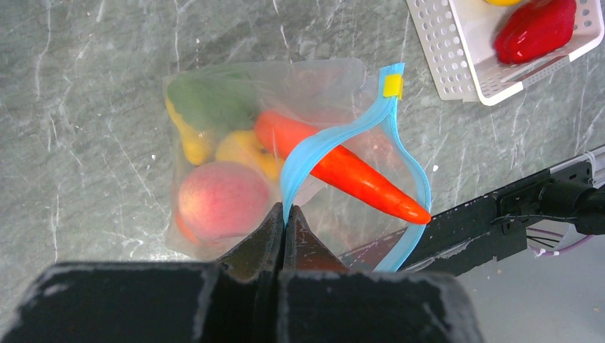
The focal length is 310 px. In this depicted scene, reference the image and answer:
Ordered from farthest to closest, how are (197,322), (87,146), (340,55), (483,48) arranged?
(483,48)
(340,55)
(87,146)
(197,322)

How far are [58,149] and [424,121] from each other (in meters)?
0.463

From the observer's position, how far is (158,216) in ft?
1.227

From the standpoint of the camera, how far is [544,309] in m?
0.574

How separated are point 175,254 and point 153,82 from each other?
210 mm

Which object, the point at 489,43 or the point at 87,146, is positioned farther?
the point at 489,43

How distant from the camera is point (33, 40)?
315 mm

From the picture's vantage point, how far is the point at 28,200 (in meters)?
0.336

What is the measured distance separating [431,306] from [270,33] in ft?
1.282

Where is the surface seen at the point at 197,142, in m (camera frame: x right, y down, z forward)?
(-0.124, -0.037, 0.368)

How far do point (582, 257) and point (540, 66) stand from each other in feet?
1.333

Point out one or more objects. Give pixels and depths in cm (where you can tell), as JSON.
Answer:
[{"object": "carrot", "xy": [343, 168], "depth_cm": 23.2}, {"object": "clear zip-top bag", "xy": [285, 136]}, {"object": "teal-blue zipper", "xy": [335, 139]}]

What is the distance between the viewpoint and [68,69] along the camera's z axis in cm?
32.6

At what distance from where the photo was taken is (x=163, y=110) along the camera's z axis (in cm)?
35.7

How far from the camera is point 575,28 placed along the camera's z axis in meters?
0.418

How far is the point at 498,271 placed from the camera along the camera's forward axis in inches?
20.72

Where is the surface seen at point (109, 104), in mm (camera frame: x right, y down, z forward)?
(-215, -77, 341)

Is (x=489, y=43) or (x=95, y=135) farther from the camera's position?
(x=489, y=43)
